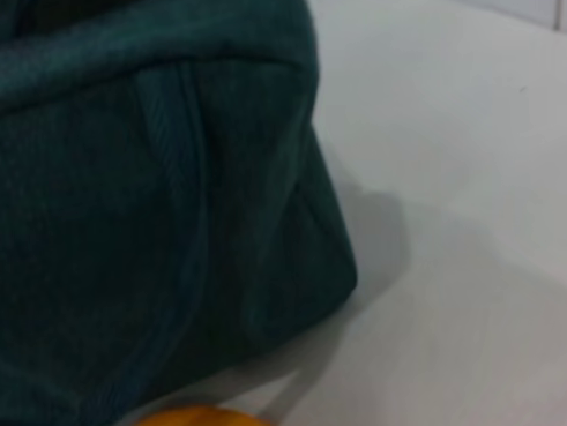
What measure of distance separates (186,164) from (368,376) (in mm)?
155

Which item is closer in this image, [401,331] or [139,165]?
[139,165]

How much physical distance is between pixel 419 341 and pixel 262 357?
0.255 ft

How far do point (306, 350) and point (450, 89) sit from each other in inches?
8.54

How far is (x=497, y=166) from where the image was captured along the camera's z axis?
1.348 feet

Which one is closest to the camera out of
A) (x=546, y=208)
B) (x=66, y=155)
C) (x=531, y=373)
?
(x=66, y=155)

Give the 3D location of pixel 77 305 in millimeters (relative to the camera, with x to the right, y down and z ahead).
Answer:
(-75, 34, 254)

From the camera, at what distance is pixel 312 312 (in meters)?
0.336

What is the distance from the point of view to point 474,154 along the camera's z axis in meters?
0.423

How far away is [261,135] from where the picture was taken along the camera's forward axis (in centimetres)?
24.1

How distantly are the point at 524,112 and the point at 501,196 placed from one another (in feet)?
0.246

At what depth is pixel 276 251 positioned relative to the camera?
0.302m

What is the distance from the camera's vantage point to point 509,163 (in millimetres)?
411

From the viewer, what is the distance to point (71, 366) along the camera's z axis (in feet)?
0.892

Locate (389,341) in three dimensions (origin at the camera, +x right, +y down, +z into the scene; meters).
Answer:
(0.052, 0.063, 0.345)

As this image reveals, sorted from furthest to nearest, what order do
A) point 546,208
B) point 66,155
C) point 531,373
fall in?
point 546,208, point 531,373, point 66,155

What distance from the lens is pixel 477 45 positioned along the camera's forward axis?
0.496m

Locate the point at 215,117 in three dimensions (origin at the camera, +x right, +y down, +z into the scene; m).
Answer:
(-0.023, -0.032, 0.231)

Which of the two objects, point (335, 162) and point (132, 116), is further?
point (335, 162)

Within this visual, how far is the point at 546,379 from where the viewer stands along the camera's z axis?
31.7cm

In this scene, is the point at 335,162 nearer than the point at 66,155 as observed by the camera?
No

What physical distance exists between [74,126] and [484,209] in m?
0.248

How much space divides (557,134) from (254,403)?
0.793 feet
